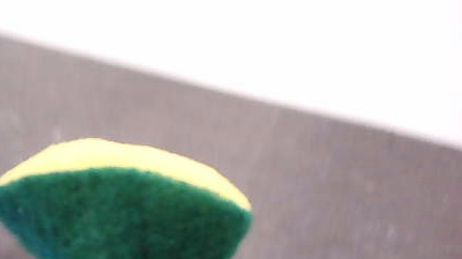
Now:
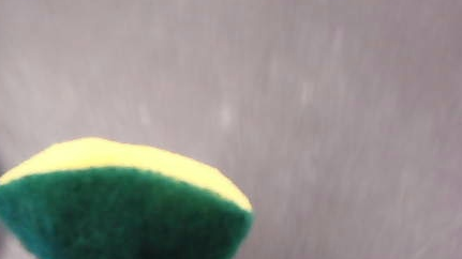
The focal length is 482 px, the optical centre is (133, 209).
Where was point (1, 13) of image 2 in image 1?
hidden
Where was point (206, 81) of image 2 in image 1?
out of view
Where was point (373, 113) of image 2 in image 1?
out of view
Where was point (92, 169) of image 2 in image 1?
moved
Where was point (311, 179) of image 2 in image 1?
out of view
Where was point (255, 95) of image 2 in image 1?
out of view
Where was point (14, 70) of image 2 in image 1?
out of view
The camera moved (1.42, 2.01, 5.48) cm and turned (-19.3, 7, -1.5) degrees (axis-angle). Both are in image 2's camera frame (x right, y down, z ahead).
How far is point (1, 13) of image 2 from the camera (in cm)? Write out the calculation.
Same point in image 1: hidden, so can't triangulate
Depth ~ 45.5 cm
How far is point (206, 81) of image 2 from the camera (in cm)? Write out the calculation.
Same point in image 1: out of view, so can't triangulate
Depth ~ 45.1 cm
